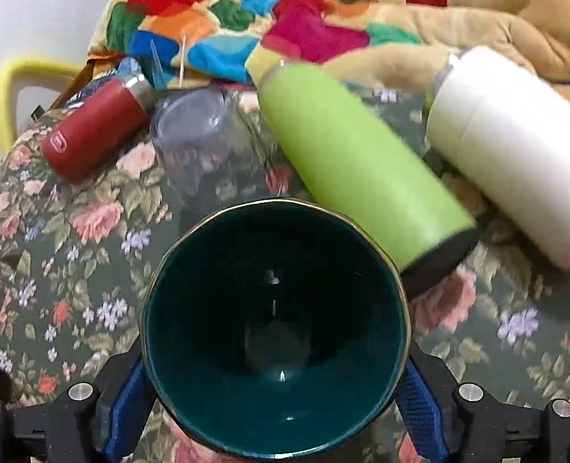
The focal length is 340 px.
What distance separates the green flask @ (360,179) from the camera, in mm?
169 mm.

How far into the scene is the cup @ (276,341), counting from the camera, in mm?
145 mm.

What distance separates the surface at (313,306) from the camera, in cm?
14.2 cm.

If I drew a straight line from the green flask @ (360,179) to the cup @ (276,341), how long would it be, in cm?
8.8 cm.

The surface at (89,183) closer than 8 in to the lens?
No.

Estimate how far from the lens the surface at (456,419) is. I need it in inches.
2.6 in.

